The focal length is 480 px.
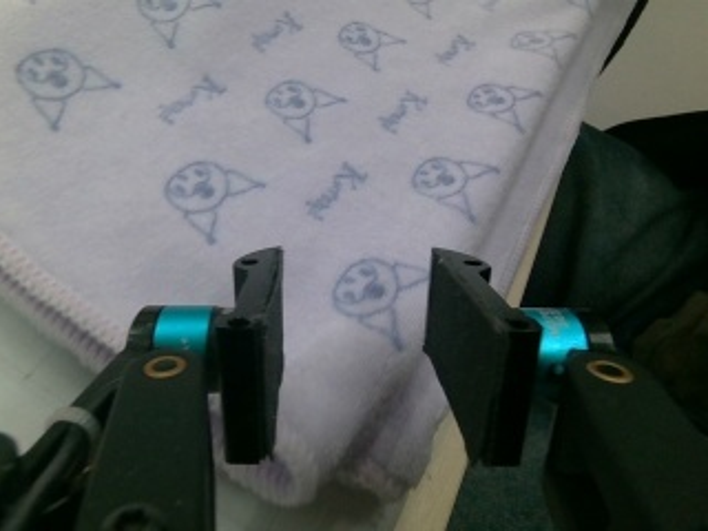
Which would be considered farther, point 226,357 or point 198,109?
point 198,109

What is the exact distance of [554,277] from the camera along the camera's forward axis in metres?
0.342

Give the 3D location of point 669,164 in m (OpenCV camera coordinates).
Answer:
(0.227, -0.073, 0.369)

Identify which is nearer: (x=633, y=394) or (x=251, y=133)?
(x=633, y=394)

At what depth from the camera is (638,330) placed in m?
0.318

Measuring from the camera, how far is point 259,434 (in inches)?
2.96

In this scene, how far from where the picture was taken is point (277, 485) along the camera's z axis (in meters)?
0.097

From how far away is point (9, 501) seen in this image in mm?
48

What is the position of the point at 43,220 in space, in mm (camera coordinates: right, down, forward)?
(-79, -12, 115)

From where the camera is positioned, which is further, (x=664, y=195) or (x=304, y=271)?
(x=664, y=195)

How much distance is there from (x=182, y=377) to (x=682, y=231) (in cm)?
37.8

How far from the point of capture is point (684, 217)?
0.353 m

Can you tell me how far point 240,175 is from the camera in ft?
0.506

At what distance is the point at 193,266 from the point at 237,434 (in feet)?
0.193

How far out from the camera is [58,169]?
4.97 inches

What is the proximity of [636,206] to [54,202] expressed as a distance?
0.354 metres

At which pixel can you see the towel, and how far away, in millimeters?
(306, 200), 156 millimeters

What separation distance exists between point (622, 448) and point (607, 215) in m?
0.320
